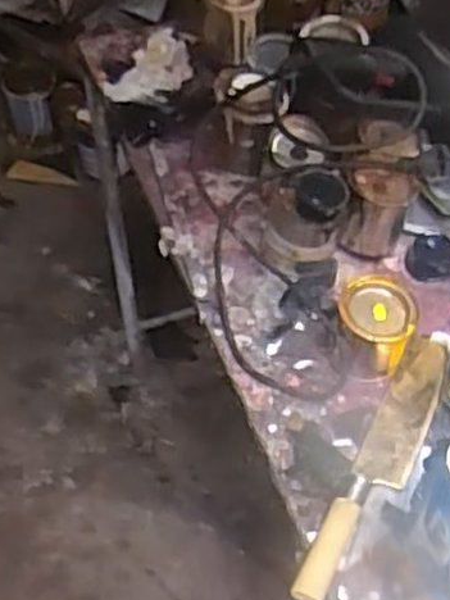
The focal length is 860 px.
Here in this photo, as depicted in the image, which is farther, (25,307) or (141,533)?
(25,307)

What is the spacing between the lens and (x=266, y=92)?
3.025 feet

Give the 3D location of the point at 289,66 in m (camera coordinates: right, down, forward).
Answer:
(0.067, -0.229, 0.912)

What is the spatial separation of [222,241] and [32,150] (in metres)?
1.217

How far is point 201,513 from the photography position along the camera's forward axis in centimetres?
145.8

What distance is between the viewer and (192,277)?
2.907 ft

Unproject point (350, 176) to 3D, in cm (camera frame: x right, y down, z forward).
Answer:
(12.4, -11.9, 86.9)

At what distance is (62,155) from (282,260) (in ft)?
4.003

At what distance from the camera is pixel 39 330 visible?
1743 millimetres

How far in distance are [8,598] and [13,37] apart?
121.0 cm

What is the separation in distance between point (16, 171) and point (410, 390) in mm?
1398

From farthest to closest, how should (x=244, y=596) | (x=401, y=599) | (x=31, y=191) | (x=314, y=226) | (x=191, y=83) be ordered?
(x=31, y=191)
(x=244, y=596)
(x=191, y=83)
(x=314, y=226)
(x=401, y=599)

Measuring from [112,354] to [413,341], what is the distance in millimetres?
917

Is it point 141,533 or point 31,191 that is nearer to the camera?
point 141,533

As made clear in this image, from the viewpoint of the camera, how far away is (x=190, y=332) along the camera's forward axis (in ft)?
5.503

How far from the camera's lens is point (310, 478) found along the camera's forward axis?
747mm

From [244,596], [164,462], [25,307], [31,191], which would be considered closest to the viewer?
[244,596]

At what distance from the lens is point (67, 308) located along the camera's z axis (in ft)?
5.804

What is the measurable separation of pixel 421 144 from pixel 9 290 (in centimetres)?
110.4

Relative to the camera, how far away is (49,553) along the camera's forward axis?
1.420 meters

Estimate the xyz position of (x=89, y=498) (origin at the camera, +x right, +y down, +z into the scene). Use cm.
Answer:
(-23.6, 34.4, 149.3)

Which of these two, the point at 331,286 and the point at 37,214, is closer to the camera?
the point at 331,286

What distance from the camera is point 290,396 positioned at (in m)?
0.806
